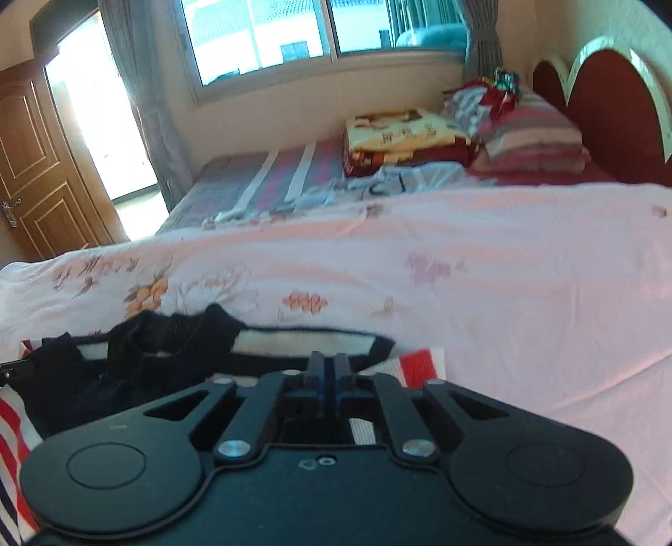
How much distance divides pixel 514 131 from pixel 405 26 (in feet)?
5.135

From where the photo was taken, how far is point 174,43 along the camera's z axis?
122.9 cm

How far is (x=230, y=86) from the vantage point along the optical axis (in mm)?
1437

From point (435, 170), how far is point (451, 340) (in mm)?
731

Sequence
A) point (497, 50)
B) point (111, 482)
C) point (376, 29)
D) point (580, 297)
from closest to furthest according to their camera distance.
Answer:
point (111, 482), point (580, 297), point (497, 50), point (376, 29)

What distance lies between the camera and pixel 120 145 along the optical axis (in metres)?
2.650

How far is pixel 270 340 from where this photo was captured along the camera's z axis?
0.236m

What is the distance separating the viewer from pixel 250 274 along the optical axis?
1.022 ft

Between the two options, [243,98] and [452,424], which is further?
[243,98]

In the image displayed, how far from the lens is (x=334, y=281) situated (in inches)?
11.19

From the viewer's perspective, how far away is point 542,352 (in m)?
0.186

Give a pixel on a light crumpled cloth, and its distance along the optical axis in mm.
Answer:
(398, 179), 819 mm

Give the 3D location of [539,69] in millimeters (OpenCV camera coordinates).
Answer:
(1129, -1167, 1087)

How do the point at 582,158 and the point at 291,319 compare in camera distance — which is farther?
the point at 582,158

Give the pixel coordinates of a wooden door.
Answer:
(38, 168)

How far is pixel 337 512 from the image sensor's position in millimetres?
41

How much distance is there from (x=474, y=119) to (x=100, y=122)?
3.454 m

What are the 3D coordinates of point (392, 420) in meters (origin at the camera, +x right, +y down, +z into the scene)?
(0.015, 0.032, 0.069)

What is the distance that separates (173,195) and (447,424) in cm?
198.6
